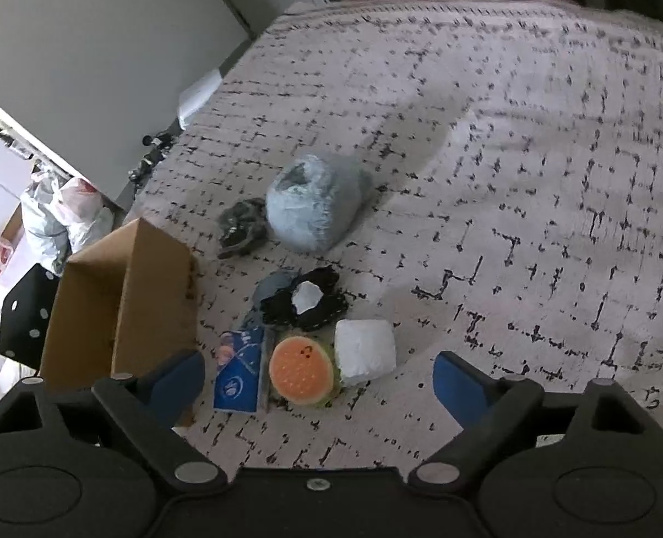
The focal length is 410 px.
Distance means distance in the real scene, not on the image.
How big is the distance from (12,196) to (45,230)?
100.2cm

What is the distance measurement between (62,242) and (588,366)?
180.2 cm

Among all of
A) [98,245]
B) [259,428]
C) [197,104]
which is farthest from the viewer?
[197,104]

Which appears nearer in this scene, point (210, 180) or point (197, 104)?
point (210, 180)

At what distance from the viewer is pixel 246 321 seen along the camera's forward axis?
1.217 feet

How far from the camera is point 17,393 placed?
2.70 inches

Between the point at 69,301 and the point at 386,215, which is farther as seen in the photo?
the point at 69,301

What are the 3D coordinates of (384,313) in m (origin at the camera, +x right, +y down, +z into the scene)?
(0.041, 0.034, 0.314)

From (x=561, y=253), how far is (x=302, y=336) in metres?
0.205

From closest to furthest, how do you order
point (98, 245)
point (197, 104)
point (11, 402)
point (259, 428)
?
point (11, 402) < point (259, 428) < point (98, 245) < point (197, 104)

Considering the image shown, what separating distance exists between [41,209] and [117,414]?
1712 millimetres

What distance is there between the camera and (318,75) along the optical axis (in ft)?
1.647

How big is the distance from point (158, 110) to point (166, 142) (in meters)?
0.197

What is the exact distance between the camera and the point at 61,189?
4.116 ft

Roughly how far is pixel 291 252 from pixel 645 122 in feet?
1.201

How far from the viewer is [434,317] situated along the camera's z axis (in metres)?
0.296

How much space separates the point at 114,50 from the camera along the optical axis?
116.8 centimetres

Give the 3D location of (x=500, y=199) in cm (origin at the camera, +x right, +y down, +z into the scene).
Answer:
(13.7, -5.5, 30.9)

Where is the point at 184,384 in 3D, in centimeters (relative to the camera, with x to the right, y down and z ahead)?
(-4.4, 3.5, 11.5)

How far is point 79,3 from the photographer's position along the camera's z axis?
3.223 feet

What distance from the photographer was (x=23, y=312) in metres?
1.076

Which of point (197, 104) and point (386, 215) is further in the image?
point (197, 104)

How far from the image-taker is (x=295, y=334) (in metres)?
0.337
